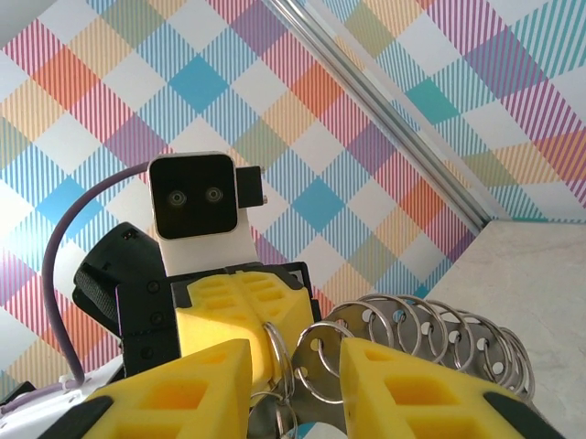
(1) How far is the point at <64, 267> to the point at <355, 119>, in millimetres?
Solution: ~665 mm
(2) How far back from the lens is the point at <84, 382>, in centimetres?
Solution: ~29.7 cm
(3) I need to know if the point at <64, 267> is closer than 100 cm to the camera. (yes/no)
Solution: Yes
